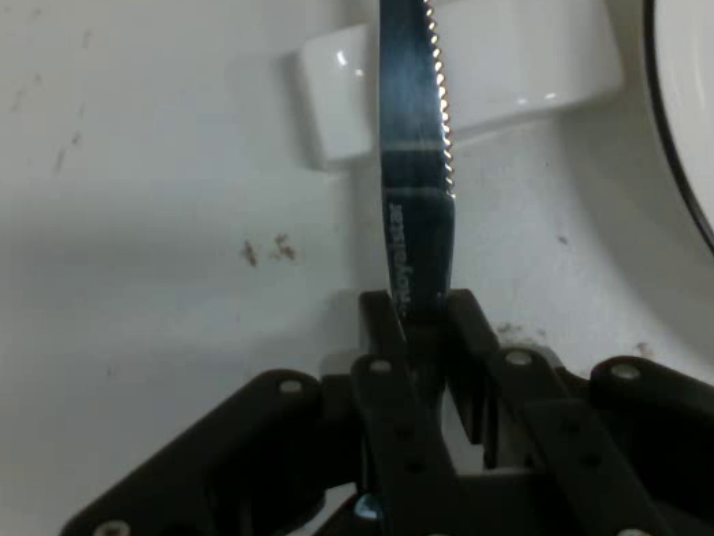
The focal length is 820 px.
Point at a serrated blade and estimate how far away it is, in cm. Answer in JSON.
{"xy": [410, 122], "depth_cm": 18.0}
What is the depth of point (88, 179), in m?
0.220
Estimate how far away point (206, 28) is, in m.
0.217
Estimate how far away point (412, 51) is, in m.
0.178
